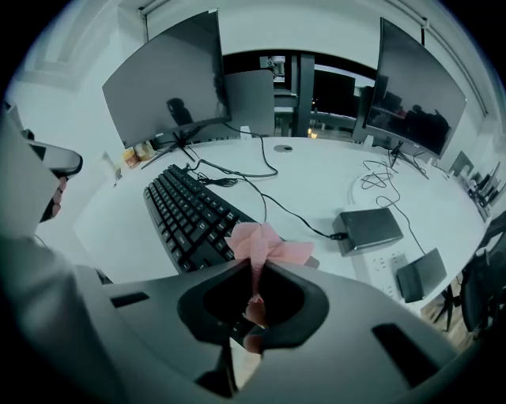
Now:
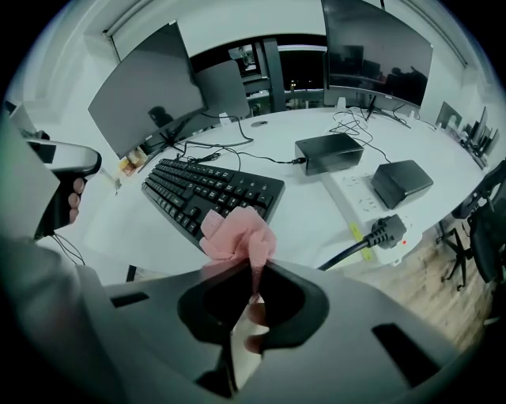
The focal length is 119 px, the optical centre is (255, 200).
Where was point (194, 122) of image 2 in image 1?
[212, 129]
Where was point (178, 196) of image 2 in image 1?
[184, 233]
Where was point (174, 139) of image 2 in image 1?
[186, 140]
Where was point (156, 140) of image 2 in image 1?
[167, 138]
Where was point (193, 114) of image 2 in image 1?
[213, 121]
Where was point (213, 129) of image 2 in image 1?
[231, 141]
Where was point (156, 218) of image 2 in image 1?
[154, 246]
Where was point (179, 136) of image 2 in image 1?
[192, 138]
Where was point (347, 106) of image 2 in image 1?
[373, 145]
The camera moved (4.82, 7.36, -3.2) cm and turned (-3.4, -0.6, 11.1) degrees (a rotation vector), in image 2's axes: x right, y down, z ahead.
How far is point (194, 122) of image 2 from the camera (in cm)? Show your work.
In image 1: (212, 129)
Lens distortion: too large to triangulate
Estimated depth ≈ 46.1 cm
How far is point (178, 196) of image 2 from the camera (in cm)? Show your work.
In image 1: (184, 233)
Lens distortion: too large to triangulate
Estimated depth ≈ 21.2 cm
